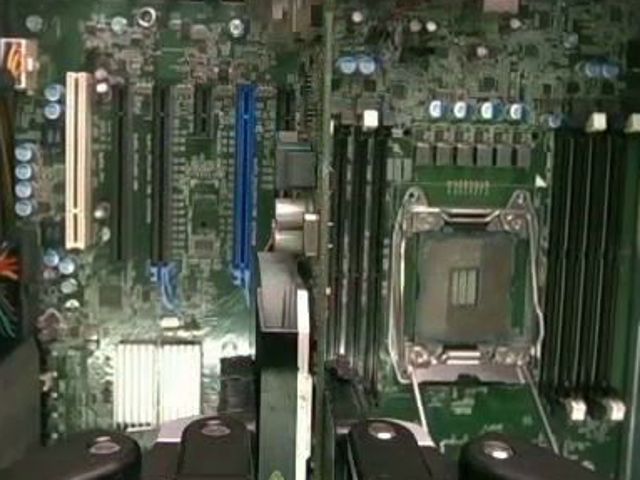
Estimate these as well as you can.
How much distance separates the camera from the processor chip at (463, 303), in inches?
Around 13.4 inches.
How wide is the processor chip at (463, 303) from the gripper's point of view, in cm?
Around 4.9 centimeters.
